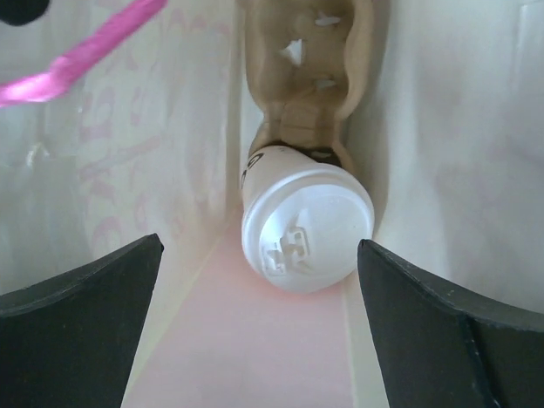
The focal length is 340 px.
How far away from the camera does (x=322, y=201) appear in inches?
7.97

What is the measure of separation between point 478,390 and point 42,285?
10.6 cm

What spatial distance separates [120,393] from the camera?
11.3 centimetres

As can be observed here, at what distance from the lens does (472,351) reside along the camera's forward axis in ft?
0.21

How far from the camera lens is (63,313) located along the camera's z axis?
8.1 cm

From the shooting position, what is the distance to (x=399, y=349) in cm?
10.1

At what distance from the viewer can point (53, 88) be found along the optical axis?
0.07 metres

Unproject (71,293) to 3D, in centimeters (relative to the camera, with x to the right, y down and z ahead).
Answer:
(-5.1, 2.3, 8.6)

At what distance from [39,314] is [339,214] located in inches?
6.40

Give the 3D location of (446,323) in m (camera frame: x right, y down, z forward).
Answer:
(0.038, 0.026, 0.074)

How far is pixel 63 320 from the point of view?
81 mm

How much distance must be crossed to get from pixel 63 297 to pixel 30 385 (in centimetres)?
1.9

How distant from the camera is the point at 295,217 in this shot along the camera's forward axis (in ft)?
0.67

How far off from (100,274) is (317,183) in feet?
0.43

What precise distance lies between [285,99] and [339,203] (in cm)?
12.3

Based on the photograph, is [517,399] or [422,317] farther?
[422,317]

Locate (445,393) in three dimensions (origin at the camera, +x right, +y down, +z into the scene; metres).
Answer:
(0.039, 0.043, 0.076)

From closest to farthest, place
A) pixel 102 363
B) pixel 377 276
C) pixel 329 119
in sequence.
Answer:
pixel 102 363, pixel 377 276, pixel 329 119

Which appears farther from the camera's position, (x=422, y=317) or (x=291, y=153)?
(x=291, y=153)

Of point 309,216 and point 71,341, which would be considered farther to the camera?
point 309,216

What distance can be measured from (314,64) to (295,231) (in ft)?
0.49

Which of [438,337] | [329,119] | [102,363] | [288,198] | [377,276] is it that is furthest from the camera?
[329,119]

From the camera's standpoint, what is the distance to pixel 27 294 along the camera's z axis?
0.279ft
